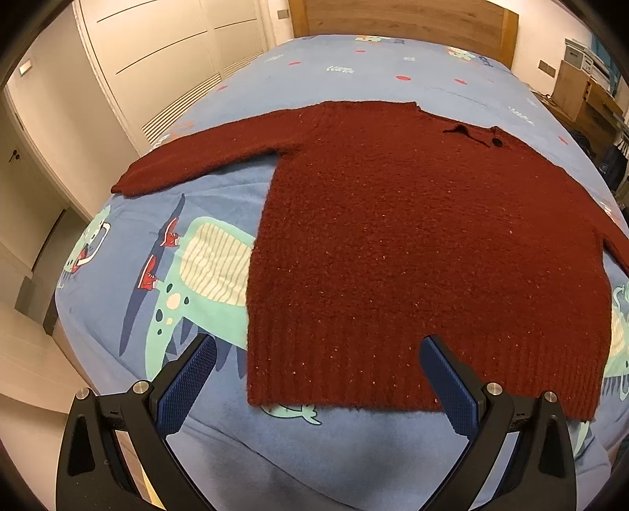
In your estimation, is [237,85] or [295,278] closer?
[295,278]

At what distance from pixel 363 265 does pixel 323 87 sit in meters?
0.462

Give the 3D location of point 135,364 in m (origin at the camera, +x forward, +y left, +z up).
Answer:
(0.198, 0.201, -0.112)

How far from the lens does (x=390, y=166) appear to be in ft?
0.839

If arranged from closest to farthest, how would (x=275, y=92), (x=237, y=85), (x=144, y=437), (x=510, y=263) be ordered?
(x=144, y=437) < (x=510, y=263) < (x=275, y=92) < (x=237, y=85)

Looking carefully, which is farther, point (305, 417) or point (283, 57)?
point (283, 57)

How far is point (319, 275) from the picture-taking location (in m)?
0.210

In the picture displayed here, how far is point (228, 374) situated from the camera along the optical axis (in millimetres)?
190

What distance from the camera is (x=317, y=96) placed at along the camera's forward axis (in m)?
0.415

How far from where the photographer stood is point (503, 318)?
0.167 m

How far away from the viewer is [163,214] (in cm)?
30.0

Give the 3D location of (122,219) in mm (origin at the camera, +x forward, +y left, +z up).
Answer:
(322, 342, 78)

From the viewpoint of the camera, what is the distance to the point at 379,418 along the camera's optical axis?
159 mm

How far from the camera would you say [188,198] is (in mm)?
304

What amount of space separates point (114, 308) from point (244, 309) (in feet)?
0.639

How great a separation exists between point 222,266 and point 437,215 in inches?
9.02

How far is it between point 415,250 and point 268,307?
0.458 ft

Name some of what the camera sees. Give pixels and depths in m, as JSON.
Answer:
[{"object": "hem", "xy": [334, 377], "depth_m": 0.170}]
